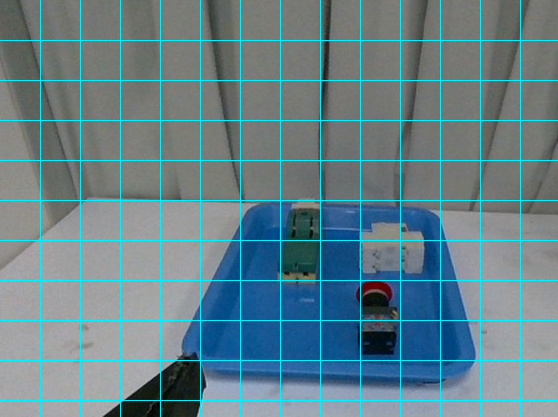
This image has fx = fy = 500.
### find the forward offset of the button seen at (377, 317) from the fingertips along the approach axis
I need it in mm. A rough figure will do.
309

